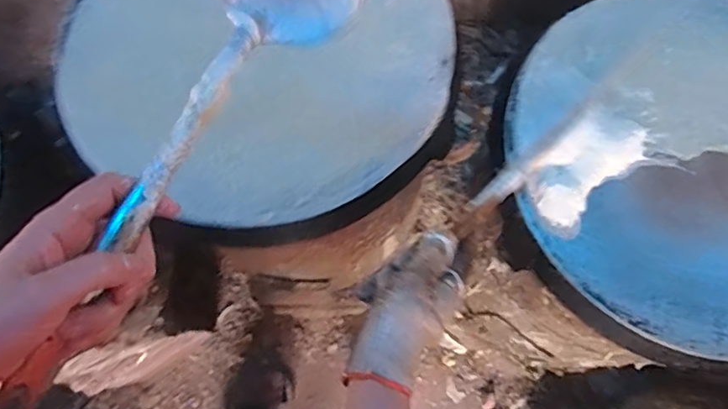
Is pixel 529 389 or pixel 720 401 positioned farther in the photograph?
pixel 529 389

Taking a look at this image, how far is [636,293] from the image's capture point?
478 millimetres

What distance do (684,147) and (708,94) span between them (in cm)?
6.7

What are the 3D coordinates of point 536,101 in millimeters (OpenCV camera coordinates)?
(170, -101, 535)

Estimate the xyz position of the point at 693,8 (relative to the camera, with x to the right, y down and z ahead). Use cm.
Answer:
(34.5, -20.4, 55.6)

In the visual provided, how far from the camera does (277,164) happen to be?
49.6 centimetres

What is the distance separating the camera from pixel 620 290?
479 mm

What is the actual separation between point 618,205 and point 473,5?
2.792 feet

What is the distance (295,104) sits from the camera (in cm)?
50.0

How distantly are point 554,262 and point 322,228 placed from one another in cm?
21.0

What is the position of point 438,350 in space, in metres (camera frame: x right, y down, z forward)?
(0.170, 0.324, 1.269)

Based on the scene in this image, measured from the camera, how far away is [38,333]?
0.30 metres

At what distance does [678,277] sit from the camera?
1.572 feet

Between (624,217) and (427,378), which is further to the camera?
(427,378)

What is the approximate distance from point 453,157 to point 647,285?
249mm

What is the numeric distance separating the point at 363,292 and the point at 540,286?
0.21m

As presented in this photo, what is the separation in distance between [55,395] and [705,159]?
1284mm

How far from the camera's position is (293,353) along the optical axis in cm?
129.1

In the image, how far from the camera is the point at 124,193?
334mm

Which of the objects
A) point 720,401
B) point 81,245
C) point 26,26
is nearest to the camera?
point 81,245

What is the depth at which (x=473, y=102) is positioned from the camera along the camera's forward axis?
655mm

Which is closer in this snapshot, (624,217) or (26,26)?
(624,217)

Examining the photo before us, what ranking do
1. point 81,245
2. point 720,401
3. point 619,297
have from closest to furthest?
point 81,245 → point 619,297 → point 720,401
